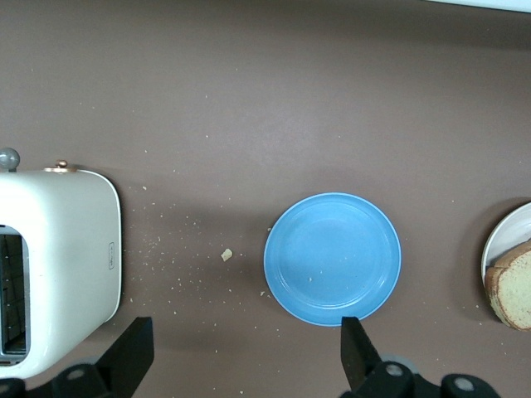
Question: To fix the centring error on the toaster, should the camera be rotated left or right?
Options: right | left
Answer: left

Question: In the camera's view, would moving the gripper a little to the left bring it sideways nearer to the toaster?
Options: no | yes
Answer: yes

